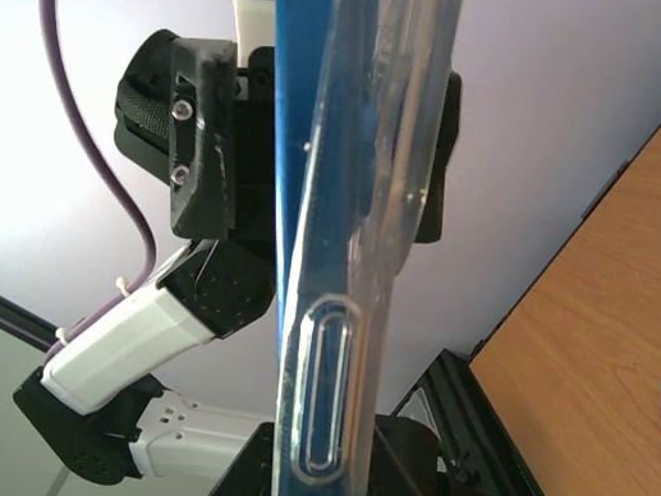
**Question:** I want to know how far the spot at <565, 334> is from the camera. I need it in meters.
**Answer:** Roughly 0.515 meters from the viewpoint.

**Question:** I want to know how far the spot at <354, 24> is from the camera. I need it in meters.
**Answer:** Roughly 0.063 meters from the viewpoint.

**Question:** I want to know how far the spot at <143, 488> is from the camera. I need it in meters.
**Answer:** Roughly 0.881 meters from the viewpoint.

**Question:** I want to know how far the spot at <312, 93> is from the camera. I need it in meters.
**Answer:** Roughly 0.063 meters from the viewpoint.

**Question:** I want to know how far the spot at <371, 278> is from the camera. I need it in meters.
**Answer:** Roughly 0.065 meters from the viewpoint.

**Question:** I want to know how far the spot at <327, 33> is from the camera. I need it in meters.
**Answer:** Roughly 0.063 meters from the viewpoint.

